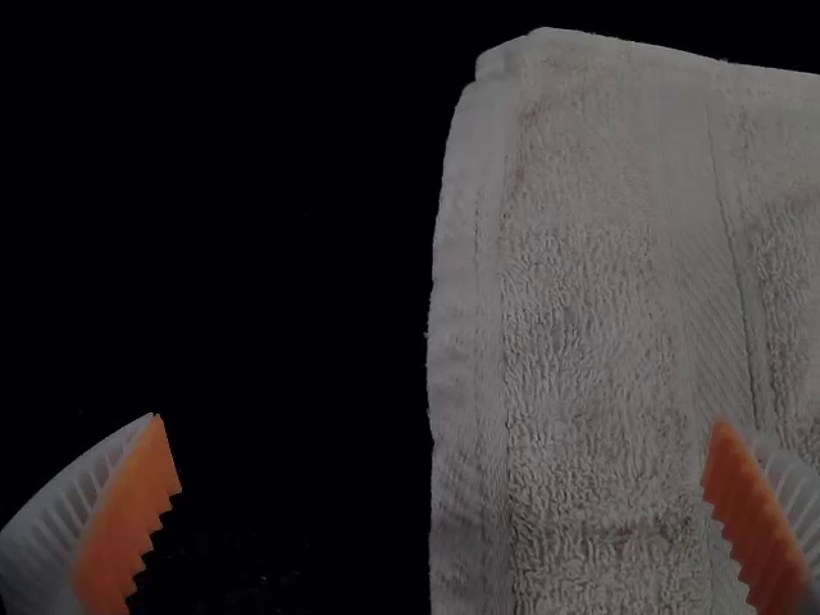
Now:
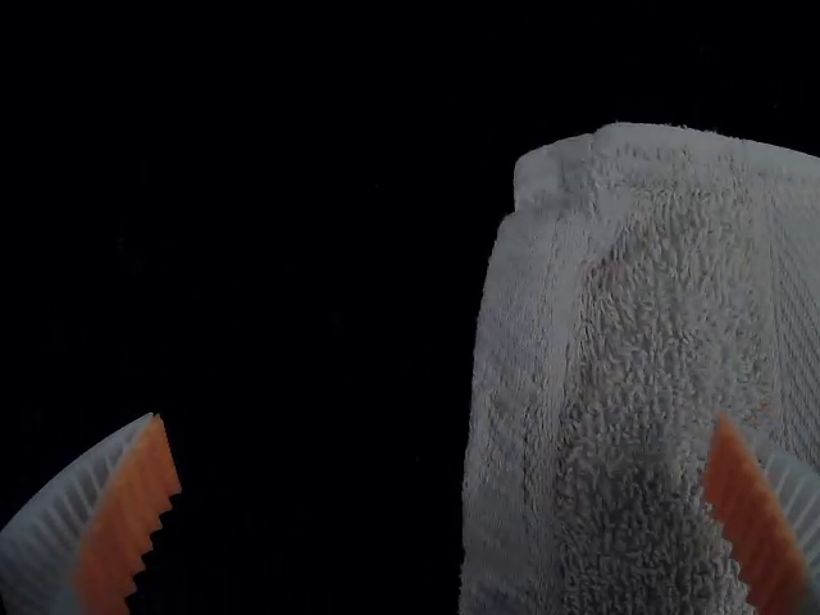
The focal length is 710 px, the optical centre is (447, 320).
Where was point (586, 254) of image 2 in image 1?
[518, 104]
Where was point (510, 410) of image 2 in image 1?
[464, 195]
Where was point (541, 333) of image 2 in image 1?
[486, 149]
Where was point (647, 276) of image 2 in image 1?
[561, 119]
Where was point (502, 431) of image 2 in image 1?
[458, 208]
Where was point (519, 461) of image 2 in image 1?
[469, 227]
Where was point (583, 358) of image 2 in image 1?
[515, 165]
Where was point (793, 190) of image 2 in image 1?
[677, 75]
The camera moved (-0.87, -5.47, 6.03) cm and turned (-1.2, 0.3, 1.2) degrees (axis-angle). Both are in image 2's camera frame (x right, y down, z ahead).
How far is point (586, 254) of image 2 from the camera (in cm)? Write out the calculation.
In image 1: (518, 104)
Lens distortion: too large to triangulate
Depth ≈ 13.7 cm
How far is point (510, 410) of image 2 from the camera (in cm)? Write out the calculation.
In image 1: (464, 195)
Lens distortion: small
With the camera's turn undone = (464, 195) rotated by (1.2, -0.3, -1.2) degrees = (458, 179)
Disparity in y = 179 - 410 = -231 px
Pixels from centre = 179 - 320 = -141 px
Depth = (focal length × move down - pixels from centre × move ahead) / disparity = (710 × (-5.47) - (-141) × 6.03) / (-231) = (-3883.7 - (-850.23)) / (-231) = -3033.47 / (-231) = 13.1 cm
